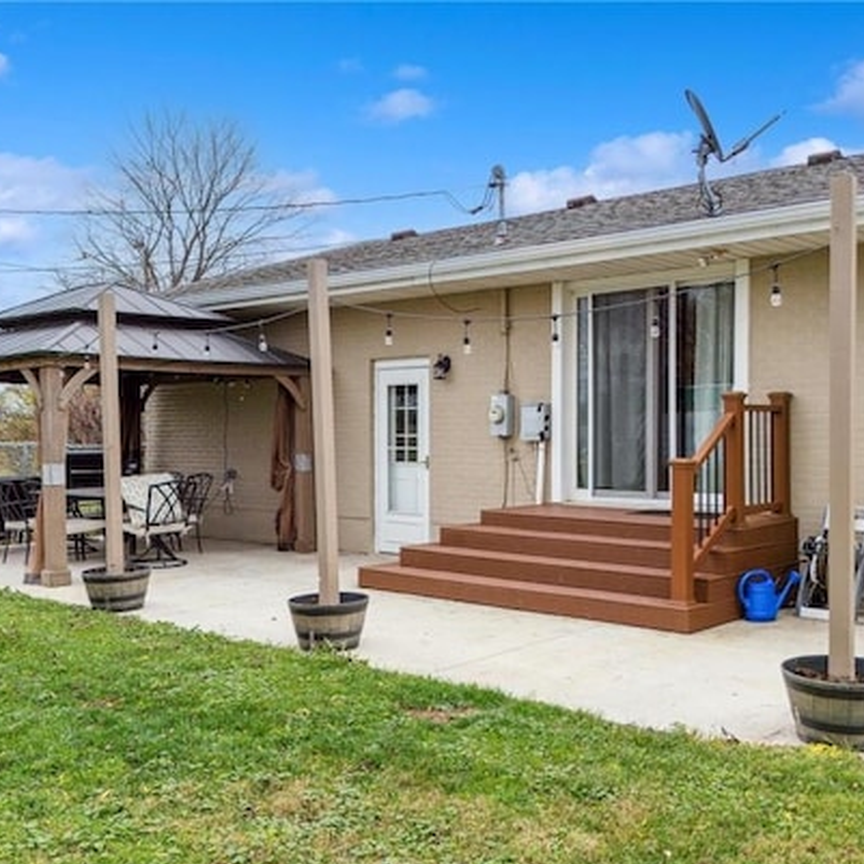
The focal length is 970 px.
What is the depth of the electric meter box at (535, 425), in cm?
885.9
